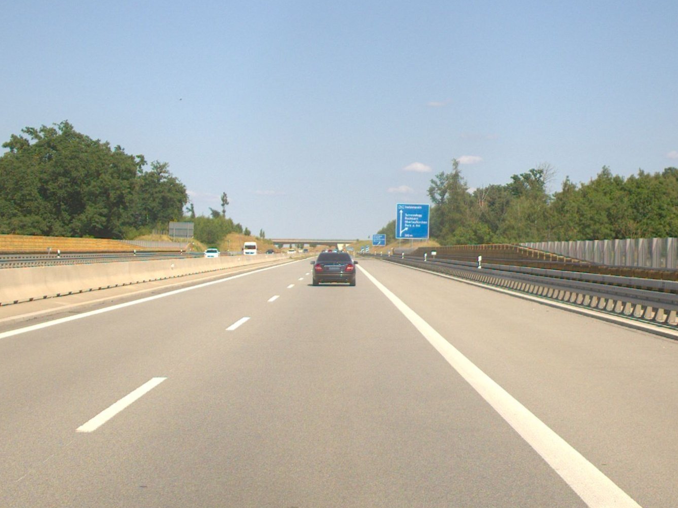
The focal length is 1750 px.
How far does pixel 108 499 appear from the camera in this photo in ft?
34.2

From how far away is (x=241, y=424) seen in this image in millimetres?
14889

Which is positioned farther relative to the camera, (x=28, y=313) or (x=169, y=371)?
(x=28, y=313)

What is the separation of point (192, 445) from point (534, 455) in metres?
2.62

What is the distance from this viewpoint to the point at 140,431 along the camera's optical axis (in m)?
14.2

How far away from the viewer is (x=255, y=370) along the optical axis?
21126mm

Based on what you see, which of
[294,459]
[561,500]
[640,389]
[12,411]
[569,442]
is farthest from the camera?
[640,389]

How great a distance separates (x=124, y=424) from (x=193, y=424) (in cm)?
58

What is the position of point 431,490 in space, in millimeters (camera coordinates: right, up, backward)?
(578, -1471, -10883)

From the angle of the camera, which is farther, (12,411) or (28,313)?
(28,313)

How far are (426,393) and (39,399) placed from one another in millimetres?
3963

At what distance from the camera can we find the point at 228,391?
1813cm

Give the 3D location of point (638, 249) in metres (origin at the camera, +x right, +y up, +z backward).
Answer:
(8.47, 0.13, -49.22)

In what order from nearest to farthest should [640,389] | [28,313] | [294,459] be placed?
[294,459] < [640,389] < [28,313]

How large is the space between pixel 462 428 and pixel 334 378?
5401 mm

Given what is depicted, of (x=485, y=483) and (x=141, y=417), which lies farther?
(x=141, y=417)

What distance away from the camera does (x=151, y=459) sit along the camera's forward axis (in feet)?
40.6

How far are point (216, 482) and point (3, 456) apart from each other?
82.4 inches

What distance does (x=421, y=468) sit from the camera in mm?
12083

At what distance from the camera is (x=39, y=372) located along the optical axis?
67.6ft

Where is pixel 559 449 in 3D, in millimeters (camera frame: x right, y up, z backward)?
(1657, -1461, -13085)

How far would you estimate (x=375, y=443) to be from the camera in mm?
13511

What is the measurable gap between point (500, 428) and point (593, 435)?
0.88 metres
